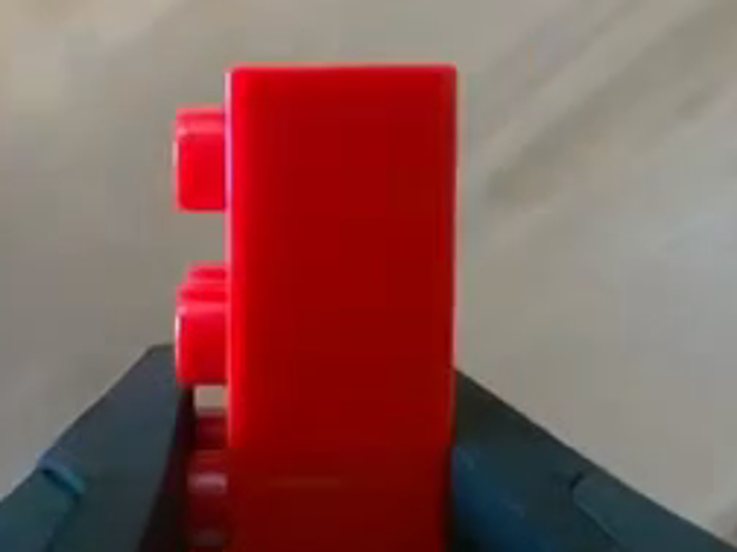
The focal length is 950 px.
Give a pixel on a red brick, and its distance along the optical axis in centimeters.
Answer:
[343, 331], 8.0 centimeters

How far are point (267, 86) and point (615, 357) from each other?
0.401 feet

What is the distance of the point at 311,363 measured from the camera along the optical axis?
0.080m

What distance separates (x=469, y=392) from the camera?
96mm

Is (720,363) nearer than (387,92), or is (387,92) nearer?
(387,92)

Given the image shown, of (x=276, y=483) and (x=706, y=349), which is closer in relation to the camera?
(x=276, y=483)

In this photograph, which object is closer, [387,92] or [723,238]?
[387,92]

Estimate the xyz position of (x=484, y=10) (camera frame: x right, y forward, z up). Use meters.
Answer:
(0.022, 0.186, 0.051)

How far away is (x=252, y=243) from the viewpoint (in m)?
0.079

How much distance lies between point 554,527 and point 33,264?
13.9 centimetres

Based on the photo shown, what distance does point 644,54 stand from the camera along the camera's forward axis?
0.186 m

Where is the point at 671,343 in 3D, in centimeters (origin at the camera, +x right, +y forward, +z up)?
(5.4, 18.4, -1.2)

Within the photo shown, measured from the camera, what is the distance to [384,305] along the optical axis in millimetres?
80

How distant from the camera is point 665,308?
184 mm

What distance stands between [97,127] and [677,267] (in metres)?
0.112

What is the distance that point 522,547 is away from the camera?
0.227 feet

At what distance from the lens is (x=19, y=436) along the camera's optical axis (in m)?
0.182
